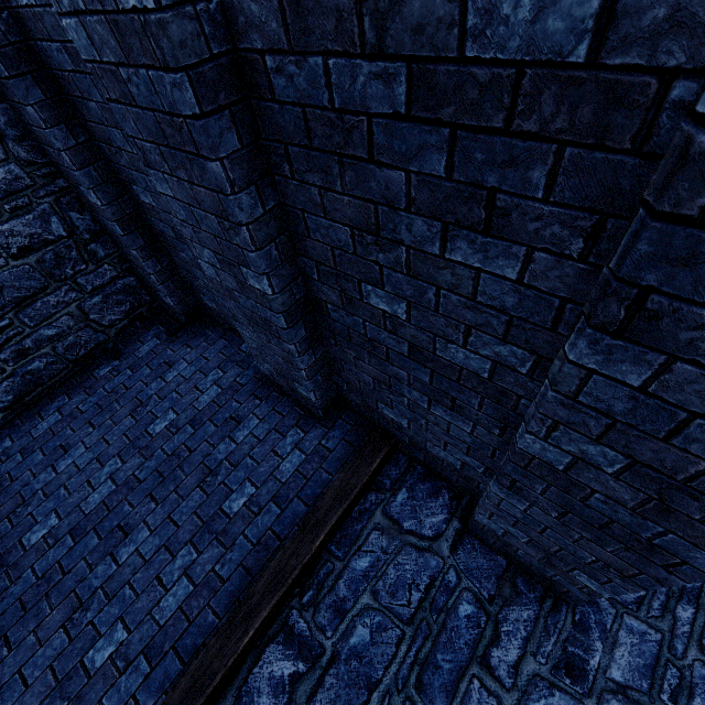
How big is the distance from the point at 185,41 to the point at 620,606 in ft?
15.7

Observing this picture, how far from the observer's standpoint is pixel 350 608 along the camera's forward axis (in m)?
3.19

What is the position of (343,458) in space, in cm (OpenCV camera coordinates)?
(-10, 113, 374)

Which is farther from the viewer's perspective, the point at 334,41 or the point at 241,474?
the point at 241,474

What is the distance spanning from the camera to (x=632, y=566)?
1922mm

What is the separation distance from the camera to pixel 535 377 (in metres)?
1.84

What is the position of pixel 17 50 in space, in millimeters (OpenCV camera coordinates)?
(-2739, -2470, 2879)

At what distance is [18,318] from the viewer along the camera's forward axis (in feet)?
13.8

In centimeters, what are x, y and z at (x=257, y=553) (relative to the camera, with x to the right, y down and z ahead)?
(-89, 187, 329)

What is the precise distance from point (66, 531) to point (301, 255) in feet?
12.5

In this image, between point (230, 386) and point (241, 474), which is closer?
point (241, 474)

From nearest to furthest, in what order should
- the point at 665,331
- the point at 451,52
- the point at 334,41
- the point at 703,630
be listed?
the point at 665,331 < the point at 451,52 < the point at 334,41 < the point at 703,630

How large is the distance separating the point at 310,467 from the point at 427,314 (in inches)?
94.0

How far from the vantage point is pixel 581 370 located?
124 cm

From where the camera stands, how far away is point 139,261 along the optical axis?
441 centimetres

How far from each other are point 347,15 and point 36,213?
14.5 feet

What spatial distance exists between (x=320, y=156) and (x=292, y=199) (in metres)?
0.42

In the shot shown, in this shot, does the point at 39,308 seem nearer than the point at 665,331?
No

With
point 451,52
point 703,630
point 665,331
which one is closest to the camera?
point 665,331

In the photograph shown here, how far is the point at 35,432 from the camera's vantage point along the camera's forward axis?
176 inches

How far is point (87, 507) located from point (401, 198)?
14.5ft

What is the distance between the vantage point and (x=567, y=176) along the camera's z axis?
1134mm

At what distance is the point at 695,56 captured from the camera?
812 mm
